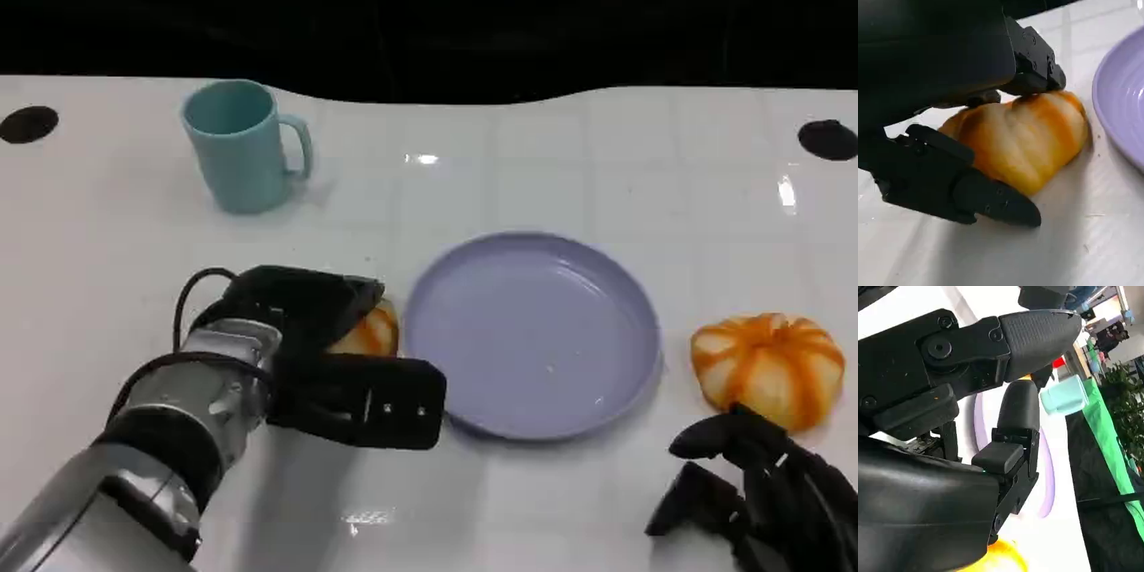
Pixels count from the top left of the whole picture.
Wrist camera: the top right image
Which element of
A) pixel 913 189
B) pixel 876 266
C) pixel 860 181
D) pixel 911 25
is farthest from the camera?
pixel 860 181

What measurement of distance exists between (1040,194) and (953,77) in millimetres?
95

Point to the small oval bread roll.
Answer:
(1020,139)

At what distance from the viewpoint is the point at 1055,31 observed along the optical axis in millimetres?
317

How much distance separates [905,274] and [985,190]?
86 millimetres

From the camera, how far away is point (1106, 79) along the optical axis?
164 millimetres

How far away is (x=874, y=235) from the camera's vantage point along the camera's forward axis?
175 millimetres

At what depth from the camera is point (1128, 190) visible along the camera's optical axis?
0.123 metres

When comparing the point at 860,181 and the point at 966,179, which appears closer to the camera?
the point at 966,179

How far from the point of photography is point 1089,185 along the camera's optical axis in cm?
13.5

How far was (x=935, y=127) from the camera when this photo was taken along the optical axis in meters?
0.251

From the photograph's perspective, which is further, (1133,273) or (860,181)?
(860,181)

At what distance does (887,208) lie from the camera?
0.628ft

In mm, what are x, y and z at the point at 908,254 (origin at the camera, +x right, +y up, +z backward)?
(-57, -69, -151)

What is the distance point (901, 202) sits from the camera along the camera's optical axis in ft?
0.275

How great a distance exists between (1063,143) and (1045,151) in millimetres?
14

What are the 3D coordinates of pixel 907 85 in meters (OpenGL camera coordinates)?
(-0.024, 0.015, -0.064)

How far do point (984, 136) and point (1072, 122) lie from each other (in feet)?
0.177
